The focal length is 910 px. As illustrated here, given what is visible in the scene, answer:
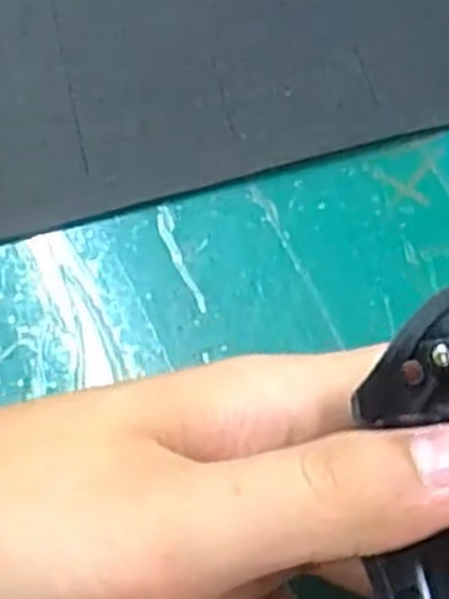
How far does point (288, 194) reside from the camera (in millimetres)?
241

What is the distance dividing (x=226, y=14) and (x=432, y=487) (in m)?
0.161

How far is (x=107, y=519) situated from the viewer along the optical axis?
148 millimetres

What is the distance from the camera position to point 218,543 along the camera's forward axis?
0.143 m

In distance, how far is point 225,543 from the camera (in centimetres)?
14.3

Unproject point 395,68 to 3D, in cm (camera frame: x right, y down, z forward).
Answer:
(4.8, -6.5, 24.8)

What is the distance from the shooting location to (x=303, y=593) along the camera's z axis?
196mm

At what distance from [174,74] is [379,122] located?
0.059 metres

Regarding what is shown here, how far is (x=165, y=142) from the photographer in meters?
0.245

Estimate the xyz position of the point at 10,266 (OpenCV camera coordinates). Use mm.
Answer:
(-54, -9, 239)

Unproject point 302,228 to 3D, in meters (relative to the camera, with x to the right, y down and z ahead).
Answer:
(0.021, -0.019, 0.240)

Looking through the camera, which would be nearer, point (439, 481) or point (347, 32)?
point (439, 481)

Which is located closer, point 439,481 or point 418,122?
point 439,481

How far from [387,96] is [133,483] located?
0.458ft

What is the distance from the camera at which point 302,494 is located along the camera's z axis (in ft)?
0.469

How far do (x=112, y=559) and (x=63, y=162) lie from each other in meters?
0.128

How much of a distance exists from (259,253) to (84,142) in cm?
5.7

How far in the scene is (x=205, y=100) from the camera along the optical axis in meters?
0.249

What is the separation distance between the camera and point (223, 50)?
251 mm
